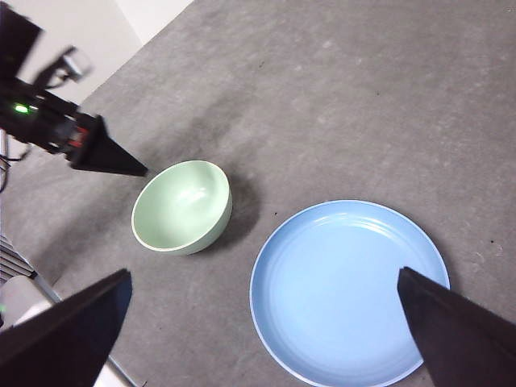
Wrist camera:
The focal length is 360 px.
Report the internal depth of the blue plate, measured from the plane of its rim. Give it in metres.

0.018 meters

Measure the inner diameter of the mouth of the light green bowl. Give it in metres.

0.131 meters

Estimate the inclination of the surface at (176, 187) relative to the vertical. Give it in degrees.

34°

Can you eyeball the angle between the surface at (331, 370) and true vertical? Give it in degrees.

66°

